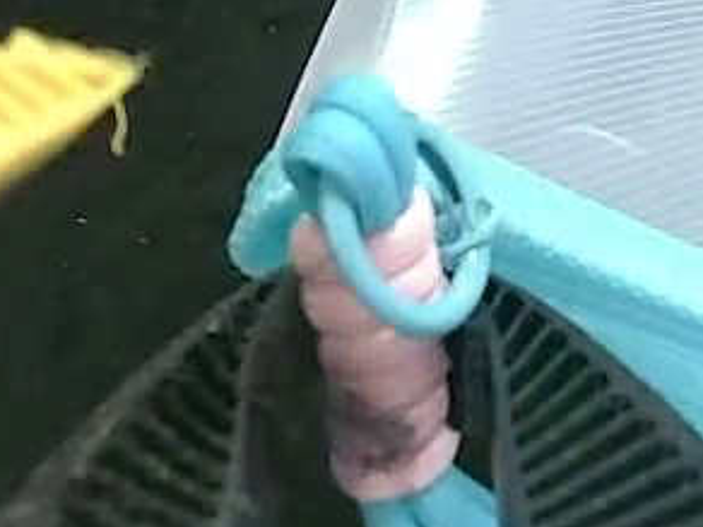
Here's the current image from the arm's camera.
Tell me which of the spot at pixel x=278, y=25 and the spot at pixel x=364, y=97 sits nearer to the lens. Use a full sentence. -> Of the two, the spot at pixel x=278, y=25 and the spot at pixel x=364, y=97, the one nearest the camera is the spot at pixel x=364, y=97.
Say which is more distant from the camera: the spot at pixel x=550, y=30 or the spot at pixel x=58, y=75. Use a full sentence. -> As for the spot at pixel x=550, y=30 and the spot at pixel x=58, y=75, the farther away is the spot at pixel x=550, y=30.
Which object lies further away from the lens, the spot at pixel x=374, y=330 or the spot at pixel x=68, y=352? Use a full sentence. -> Given the spot at pixel x=374, y=330 and the spot at pixel x=68, y=352, the farther one from the lens is the spot at pixel x=68, y=352.
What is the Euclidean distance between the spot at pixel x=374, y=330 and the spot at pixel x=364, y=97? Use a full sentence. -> Going straight from the spot at pixel x=374, y=330 to the spot at pixel x=364, y=97 covers 24 mm.
